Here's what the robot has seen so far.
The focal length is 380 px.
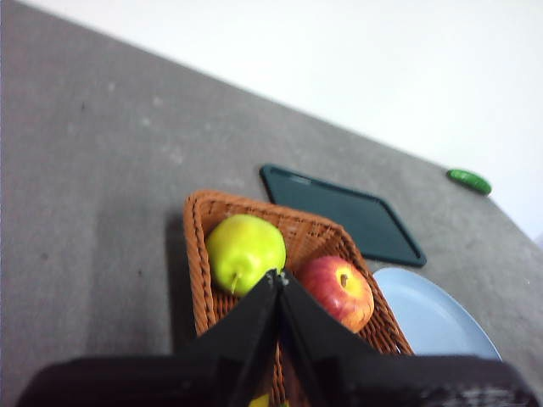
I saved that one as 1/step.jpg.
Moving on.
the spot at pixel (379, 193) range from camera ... 29.1in.
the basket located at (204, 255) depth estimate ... 11.5in.
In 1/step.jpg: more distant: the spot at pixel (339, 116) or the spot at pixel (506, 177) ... The spot at pixel (506, 177).
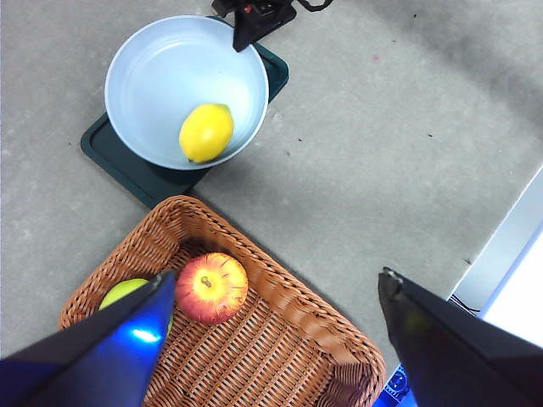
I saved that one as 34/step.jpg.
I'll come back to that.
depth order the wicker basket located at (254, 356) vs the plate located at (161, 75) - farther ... The plate.
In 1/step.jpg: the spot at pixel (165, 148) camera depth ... 19.6in.
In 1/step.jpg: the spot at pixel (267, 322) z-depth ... 3.9in.
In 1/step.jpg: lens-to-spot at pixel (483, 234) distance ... 33.7in.
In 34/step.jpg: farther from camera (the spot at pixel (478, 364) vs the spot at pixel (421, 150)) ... The spot at pixel (421, 150).
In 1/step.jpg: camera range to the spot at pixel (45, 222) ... 12.8in.
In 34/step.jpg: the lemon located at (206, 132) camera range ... 17.9in.
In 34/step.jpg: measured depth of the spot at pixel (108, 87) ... 18.5in.
